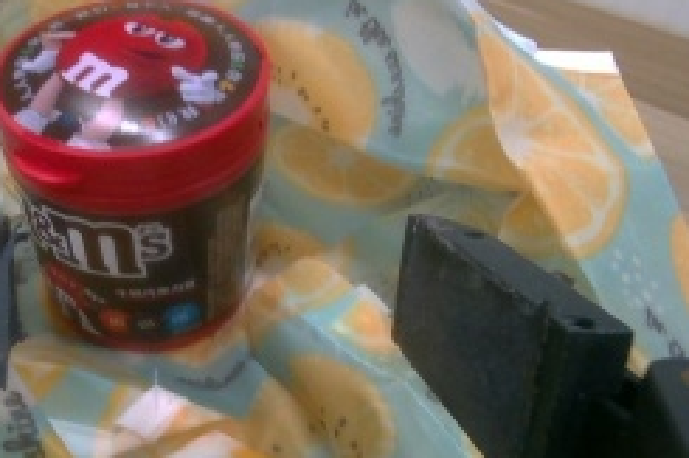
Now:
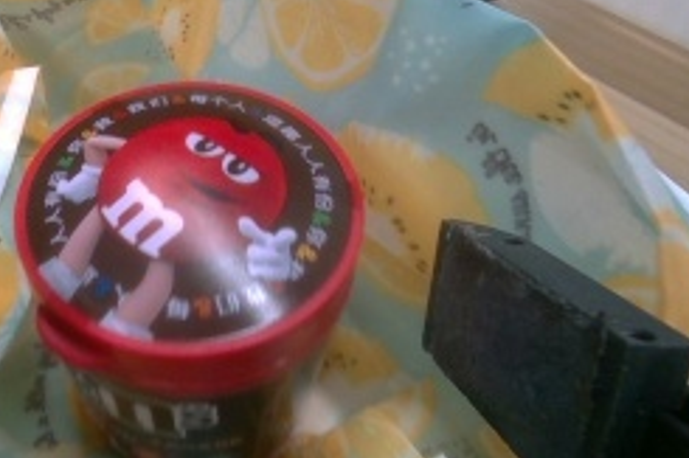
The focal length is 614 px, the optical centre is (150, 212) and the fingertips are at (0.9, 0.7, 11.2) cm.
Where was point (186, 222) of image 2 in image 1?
[130, 73]
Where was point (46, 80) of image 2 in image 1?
out of view
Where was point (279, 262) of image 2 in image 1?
[206, 92]
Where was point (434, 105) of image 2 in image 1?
out of view
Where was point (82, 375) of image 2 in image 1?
[53, 221]
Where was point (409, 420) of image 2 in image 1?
[333, 262]
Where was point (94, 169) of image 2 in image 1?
[51, 52]
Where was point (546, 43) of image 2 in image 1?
out of view
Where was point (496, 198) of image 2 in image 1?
[374, 60]
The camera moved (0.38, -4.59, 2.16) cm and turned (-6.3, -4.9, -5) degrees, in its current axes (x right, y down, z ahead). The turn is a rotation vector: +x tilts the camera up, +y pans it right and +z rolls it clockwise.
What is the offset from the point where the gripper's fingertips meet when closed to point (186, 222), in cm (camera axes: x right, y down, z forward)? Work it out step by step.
In image 1: (130, 73)
Lens distortion: small
With the camera's turn undone = (130, 73) rotated by (6.3, 4.9, 5) degrees = (198, 1)
Disparity in y = 1 − 222 = -221 px
Pixels from centre = 1 − 212 = -211 px
Depth = (focal length × move down − pixels from centre × move ahead) / disparity = (614 × (-4.59) − (-211) × 2.16) / (-221) = (-2818.26 − (-455.76)) / (-221) = -2362.5 / (-221) = 10.7 cm
Right of the camera = (x − centre x) × depth / focal length = (186 − 150) × 10.7 / 614 = 0.6 cm
Down from the camera = (y − centre y) × depth / focal length = (222 − 212) × 10.7 / 614 = 0.2 cm
Offset = (right, down, depth) − fingertips = (0.6, 0.2, 10.7) − (0.9, 0.7, 11.2) = (-0.3, -0.5, -0.5) cm
Between the fingers? yes
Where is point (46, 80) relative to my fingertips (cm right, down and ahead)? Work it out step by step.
In image 1: out of view, so can't triangulate
Estimated depth ≈ 19.9 cm
Right of the camera = (x − centre x) × depth / focal length = (46 − 150) × 19.9 / 614 = -3.4 cm
Down from the camera = (y − centre y) × depth / focal length = (80 − 212) × 19.9 / 614 = -4.3 cm
Offset = (right, down, depth) − fingertips = (-3.4, -4.3, 19.9) − (0.9, 0.7, 11.2) = (-4.3, -5.0, 8.7) cm
Between the fingers? no
